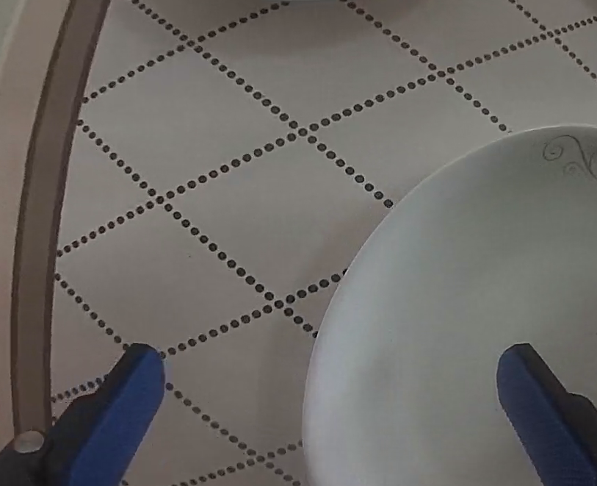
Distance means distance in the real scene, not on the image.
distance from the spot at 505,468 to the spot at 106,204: 19.9 cm
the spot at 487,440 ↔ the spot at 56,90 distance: 23.8 cm
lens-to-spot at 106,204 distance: 17.0 cm
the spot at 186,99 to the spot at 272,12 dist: 5.1 cm
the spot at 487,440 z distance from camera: 16.1 cm
